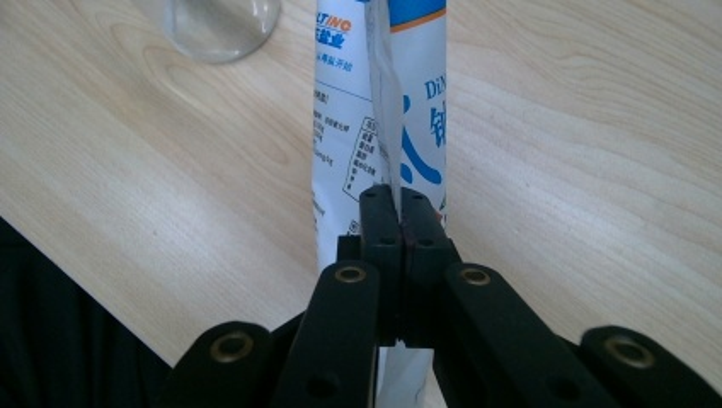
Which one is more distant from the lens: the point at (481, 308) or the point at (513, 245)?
point at (513, 245)

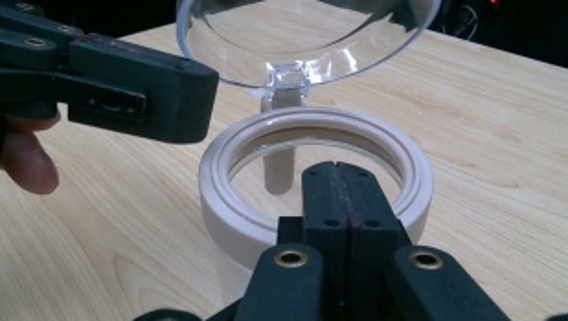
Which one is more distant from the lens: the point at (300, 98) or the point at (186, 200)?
point at (186, 200)

